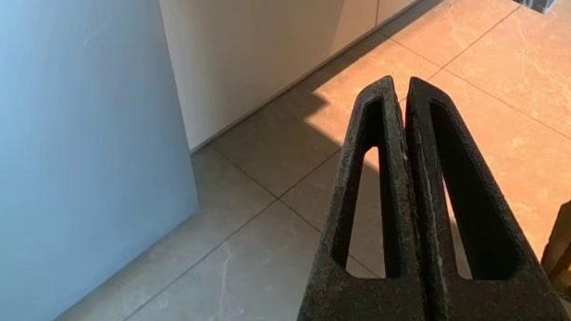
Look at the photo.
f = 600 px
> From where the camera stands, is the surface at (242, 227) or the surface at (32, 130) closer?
The surface at (32, 130)
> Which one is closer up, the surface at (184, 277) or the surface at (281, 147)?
The surface at (184, 277)
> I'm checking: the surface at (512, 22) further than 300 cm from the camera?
No
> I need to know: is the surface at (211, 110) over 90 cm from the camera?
Yes
